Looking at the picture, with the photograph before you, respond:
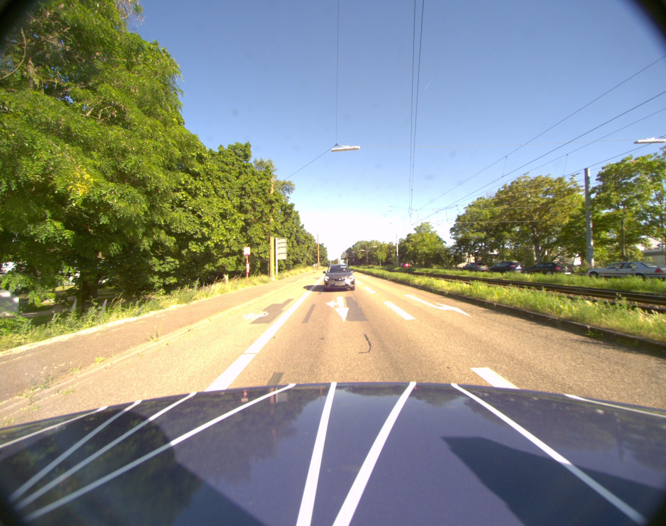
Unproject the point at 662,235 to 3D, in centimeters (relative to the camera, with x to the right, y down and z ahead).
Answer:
(3166, -289, 2255)

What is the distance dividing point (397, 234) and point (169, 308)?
2891 inches

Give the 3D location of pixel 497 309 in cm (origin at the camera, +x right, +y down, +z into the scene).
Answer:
(496, 132, 712)

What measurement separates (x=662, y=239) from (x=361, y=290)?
30.3 m

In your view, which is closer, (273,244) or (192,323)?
(192,323)

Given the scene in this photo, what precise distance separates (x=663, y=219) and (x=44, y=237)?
39.3m

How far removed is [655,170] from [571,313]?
95.1ft

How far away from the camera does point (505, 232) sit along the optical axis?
37.8 m

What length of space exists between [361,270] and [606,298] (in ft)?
121

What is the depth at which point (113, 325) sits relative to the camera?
6935 mm

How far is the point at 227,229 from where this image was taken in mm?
11403

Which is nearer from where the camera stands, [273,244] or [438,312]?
[438,312]

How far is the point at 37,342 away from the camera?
516 centimetres

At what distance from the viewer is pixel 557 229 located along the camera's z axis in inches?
1382

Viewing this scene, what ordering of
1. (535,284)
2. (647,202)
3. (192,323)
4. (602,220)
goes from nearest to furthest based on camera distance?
(192,323)
(535,284)
(647,202)
(602,220)

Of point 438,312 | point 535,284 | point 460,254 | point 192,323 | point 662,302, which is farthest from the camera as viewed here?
point 460,254

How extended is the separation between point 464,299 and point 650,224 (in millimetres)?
25945

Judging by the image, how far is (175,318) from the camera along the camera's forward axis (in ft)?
25.8

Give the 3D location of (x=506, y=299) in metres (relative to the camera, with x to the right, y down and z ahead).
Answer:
(5.51, 1.09, 7.49)

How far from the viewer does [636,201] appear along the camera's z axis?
786 inches

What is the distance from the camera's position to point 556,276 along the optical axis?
14586 millimetres

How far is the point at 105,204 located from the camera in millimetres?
4805
